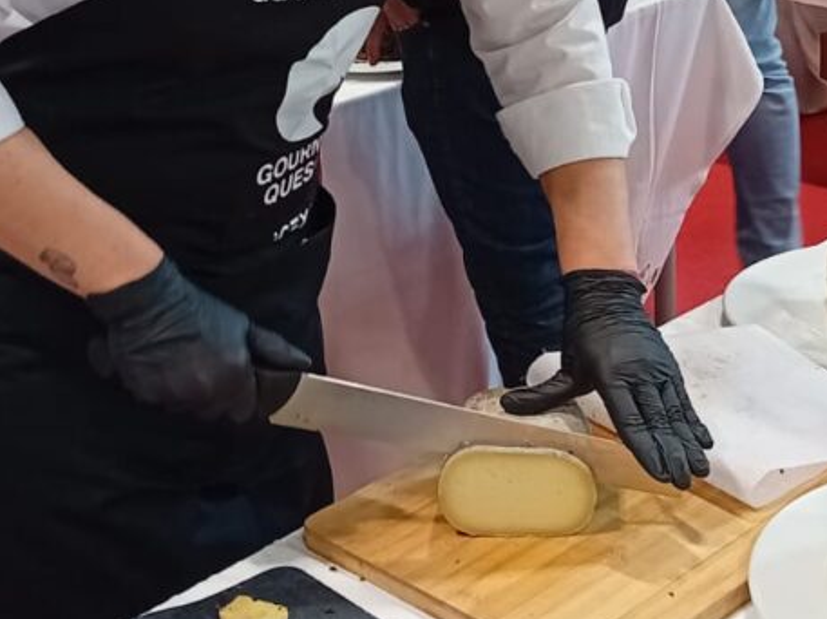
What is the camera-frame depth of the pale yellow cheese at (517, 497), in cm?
105.3
